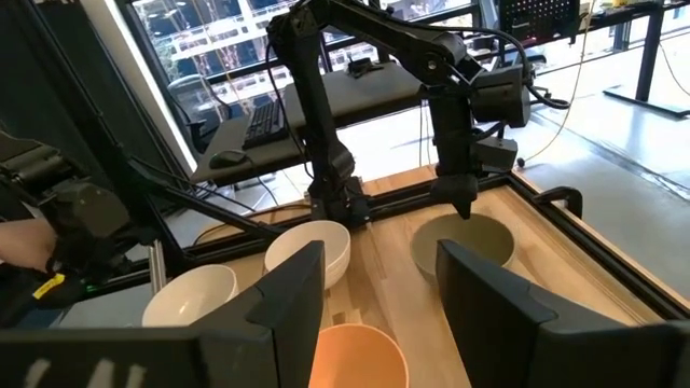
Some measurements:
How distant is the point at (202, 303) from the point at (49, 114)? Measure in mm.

It's about 2509 mm.

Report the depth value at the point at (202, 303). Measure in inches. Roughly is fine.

24 in.

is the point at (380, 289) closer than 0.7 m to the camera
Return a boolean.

True

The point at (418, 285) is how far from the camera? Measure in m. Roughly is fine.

Depth: 0.57 m.

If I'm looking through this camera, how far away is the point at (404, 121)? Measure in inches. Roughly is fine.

141 in from the camera.

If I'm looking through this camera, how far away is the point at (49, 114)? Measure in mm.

Depth: 2283 mm.

